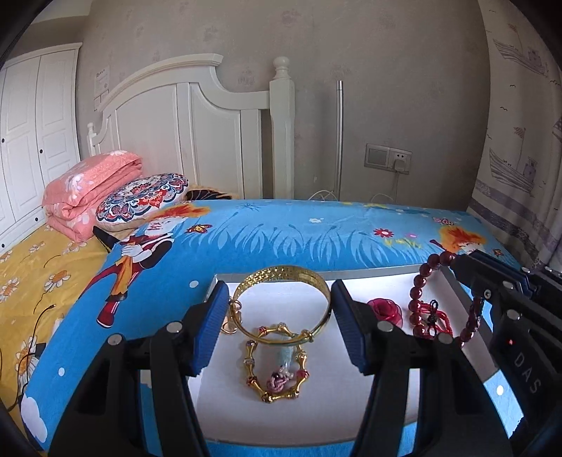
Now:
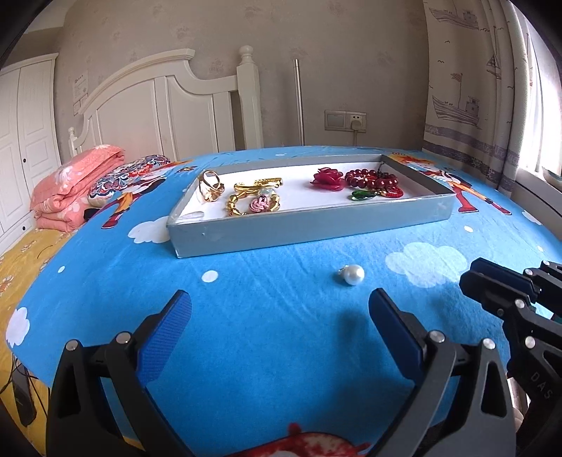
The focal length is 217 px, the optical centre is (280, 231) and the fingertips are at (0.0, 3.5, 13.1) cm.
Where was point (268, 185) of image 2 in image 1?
[296, 341]
